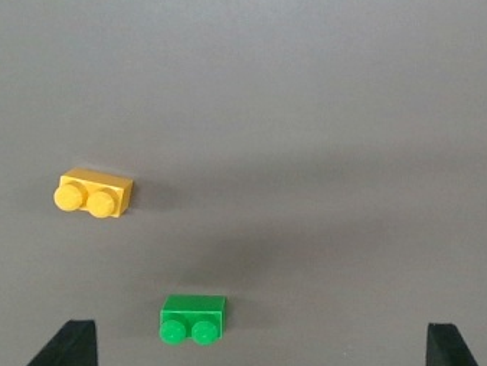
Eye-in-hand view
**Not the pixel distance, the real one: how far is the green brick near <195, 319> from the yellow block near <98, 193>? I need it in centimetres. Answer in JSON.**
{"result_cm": 16.1}

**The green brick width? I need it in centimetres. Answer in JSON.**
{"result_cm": 6.4}

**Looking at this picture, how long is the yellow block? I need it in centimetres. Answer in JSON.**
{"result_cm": 6.7}

